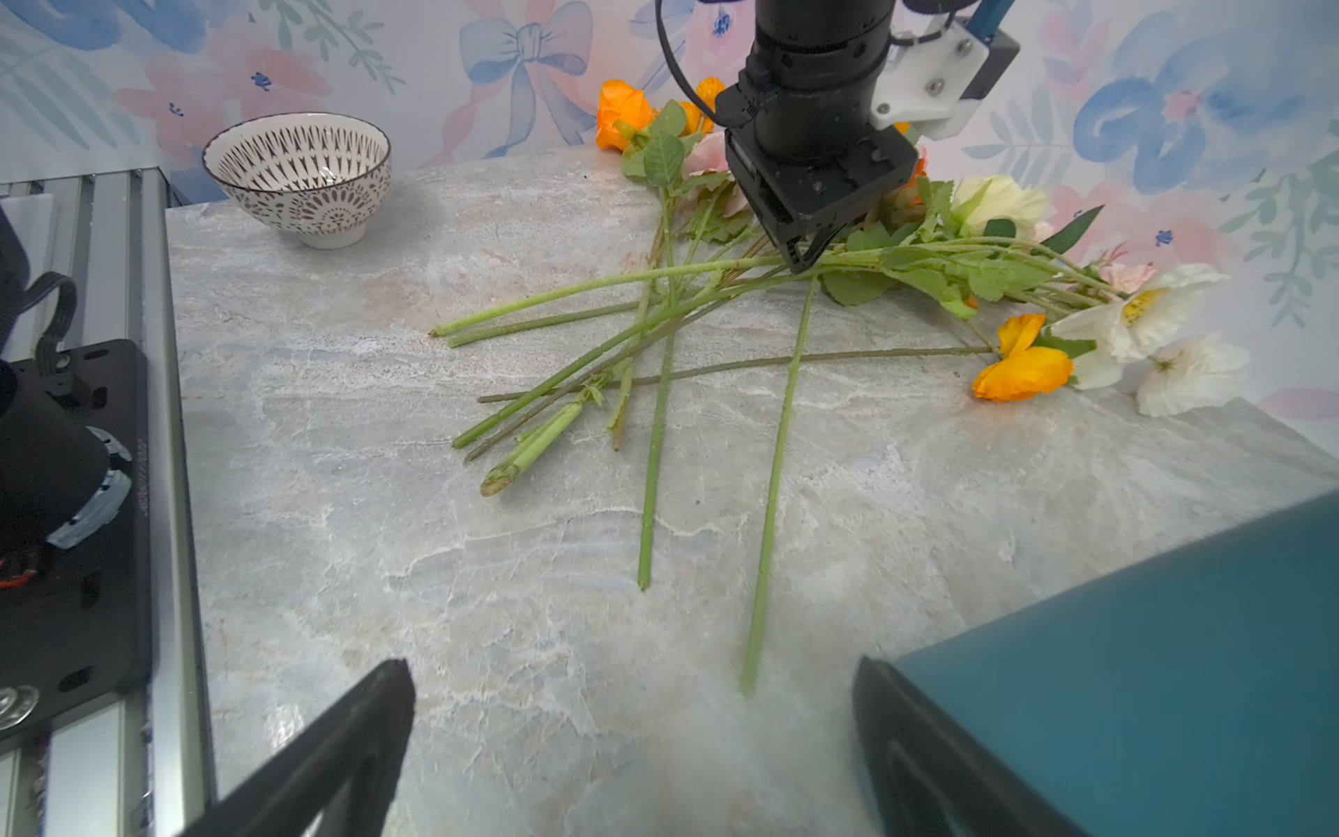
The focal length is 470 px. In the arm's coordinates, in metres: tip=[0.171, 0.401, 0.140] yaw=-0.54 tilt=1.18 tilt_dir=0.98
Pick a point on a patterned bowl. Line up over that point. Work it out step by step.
Patterned bowl: pixel (304, 167)
Spot straight below the gripper: (590, 767)
Error right in the picture ≈ -0.245 m
Error up in the picture ≈ 0.359 m
Picture right, in the arm's axes = (cos(yaw), sin(yaw)) = (cos(-0.54), sin(-0.54)) = (0.858, -0.514)
Picture up, in the arm's axes = (-sin(yaw), cos(yaw)) = (0.514, 0.858)
Move = error right * picture right + error up * picture up = -0.245 * (0.858, -0.514) + 0.359 * (0.514, 0.858) = (-0.026, 0.434) m
Target = tip + move = (0.171, 0.401) + (-0.026, 0.434) = (0.145, 0.835) m
Distance to move = sqrt((-0.026)^2 + 0.434^2) = 0.435 m
Lined up to begin with (within 0.02 m)? 0.435 >= 0.02, so no
